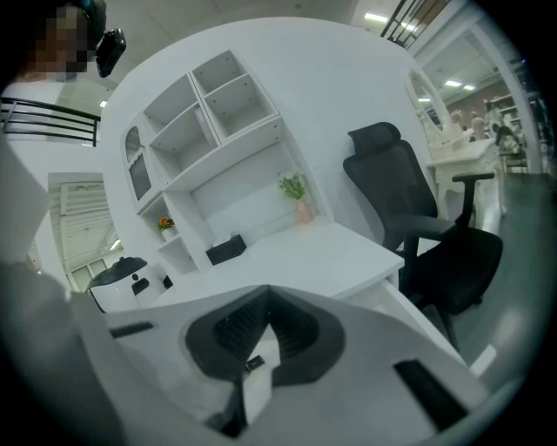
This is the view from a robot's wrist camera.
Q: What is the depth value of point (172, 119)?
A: 67.7 centimeters
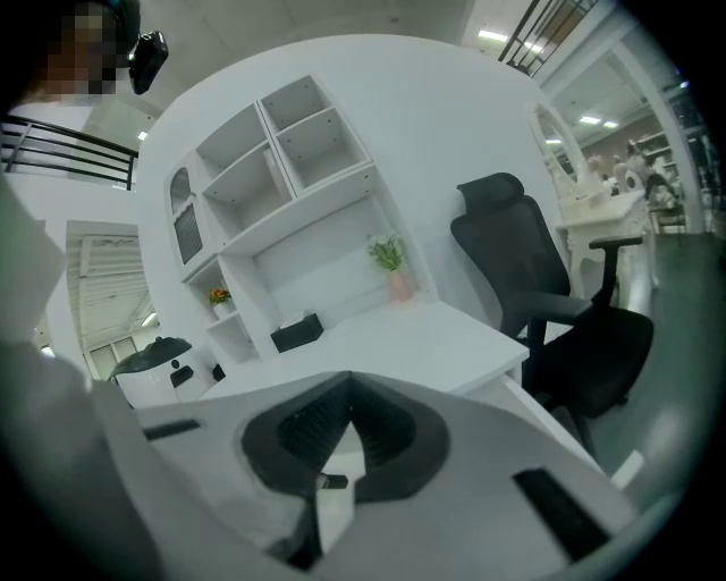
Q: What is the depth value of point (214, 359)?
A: 88.5 centimeters
